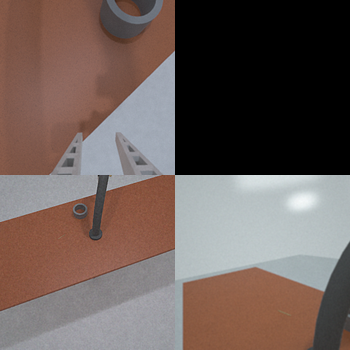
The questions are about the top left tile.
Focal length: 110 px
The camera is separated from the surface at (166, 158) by 43 inches.
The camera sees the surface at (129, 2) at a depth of 9 inches.
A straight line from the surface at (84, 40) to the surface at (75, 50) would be 1 inch long.
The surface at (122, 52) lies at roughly 9 inches from the camera.
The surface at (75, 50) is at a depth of 9 inches.
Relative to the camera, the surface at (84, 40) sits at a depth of 9 inches.
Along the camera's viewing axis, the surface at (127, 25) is 7 inches out.
